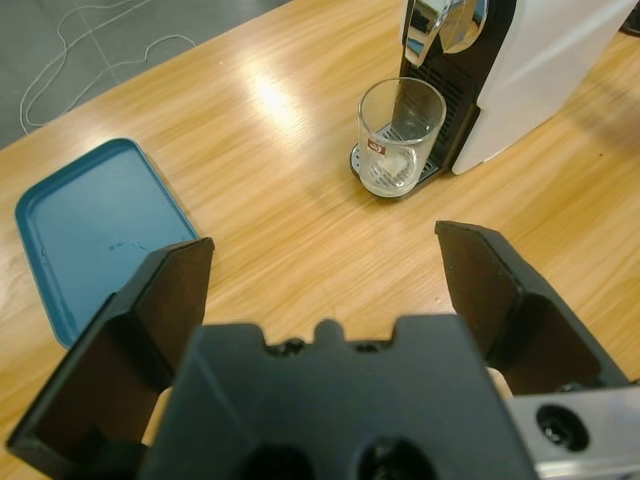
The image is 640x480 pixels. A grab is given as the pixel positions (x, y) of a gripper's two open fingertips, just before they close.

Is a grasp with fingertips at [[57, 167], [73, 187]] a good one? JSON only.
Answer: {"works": true}

